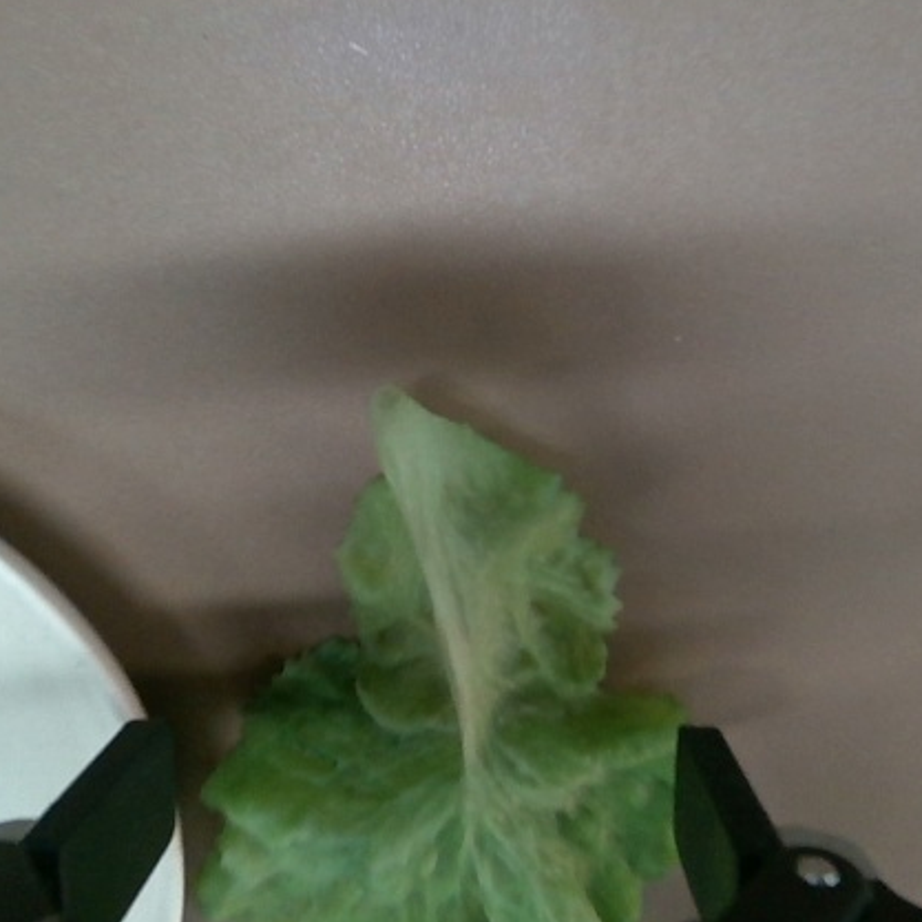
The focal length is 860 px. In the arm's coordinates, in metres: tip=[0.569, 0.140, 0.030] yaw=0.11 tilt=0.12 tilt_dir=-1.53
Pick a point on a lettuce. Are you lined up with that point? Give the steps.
Lettuce: pixel (436, 794)
Going straight down, the gripper lands at: (440, 680)
Gap right in the picture ≈ -0.001 m
Gap up in the picture ≈ -0.028 m
Picture right, in the arm's axes = (cos(yaw), sin(yaw)) = (cos(0.11), sin(0.11)) = (0.994, 0.110)
Picture up, in the arm's axes = (-sin(yaw), cos(yaw)) = (-0.110, 0.994)
Move = gap right × picture right + gap up × picture up = -0.001 × (0.994, 0.110) + (-0.028) × (-0.110, 0.994) = (0.002, -0.028) m
Target = tip + move = (0.569, 0.140) + (0.002, -0.028) = (0.571, 0.112) m
Distance to move = √(0.002² + (-0.028)²) = 0.028 m
Lined up (within 0.02 m)? 0.028 ≥ 0.02, so no
